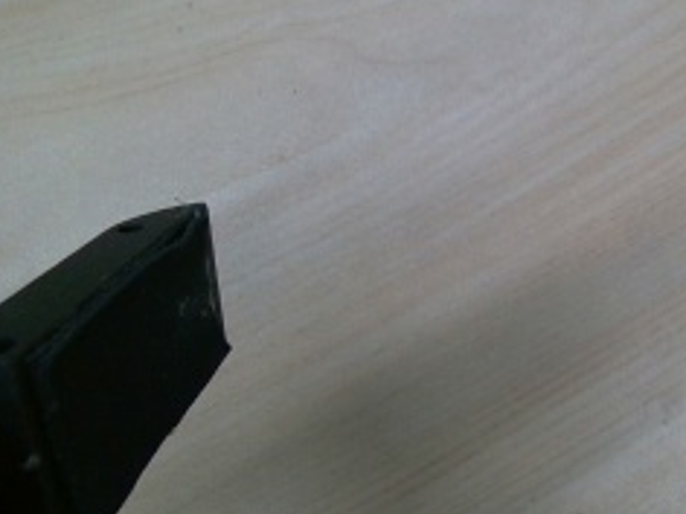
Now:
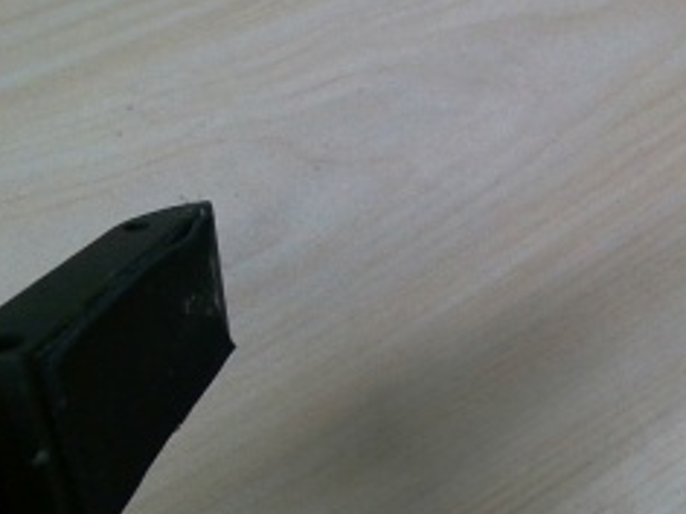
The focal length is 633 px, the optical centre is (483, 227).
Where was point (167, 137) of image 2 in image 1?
[226, 34]
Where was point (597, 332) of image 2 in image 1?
[647, 233]
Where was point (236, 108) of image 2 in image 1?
[294, 8]
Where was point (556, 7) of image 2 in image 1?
out of view
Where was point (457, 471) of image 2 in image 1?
[511, 360]
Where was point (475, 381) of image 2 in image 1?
[528, 276]
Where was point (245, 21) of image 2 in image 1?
out of view
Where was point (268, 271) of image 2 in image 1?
[327, 165]
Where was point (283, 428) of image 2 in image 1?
[342, 313]
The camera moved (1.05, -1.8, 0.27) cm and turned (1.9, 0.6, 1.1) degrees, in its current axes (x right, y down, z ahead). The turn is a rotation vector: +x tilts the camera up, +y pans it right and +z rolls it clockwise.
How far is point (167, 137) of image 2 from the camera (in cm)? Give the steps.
Match in image 1: (226, 34)
Lens distortion: small
Without the rotation = (226, 34) rotated by (-1.9, -0.6, -1.1) degrees = (217, 61)
Parallax in y = 61 - 137 = -76 px
Pixels from centre = 61 - 227 = -166 px
Depth = (focal length * move down - pixels from centre * move ahead) / parallax = (633 * (-1.8) - (-166) * 0.27) / (-76) = (-1139.4 - (-44.82)) / (-76) = -1094.58 / (-76) = 14.4 cm
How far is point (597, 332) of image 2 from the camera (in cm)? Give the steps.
Match in image 1: (647, 233)
Lens distortion: small
Without the rotation = (647, 233) rotated by (-1.9, -0.6, -1.1) degrees = (640, 251)
Parallax in y = 251 - 332 = -81 px
Pixels from centre = 251 - 227 = 24 px
Depth = (focal length * move down - pixels from centre * move ahead) / parallax = (633 * (-1.8) - 24 * 0.27) / (-81) = (-1139.4 - 6.48) / (-81) = -1145.88 / (-81) = 14.1 cm
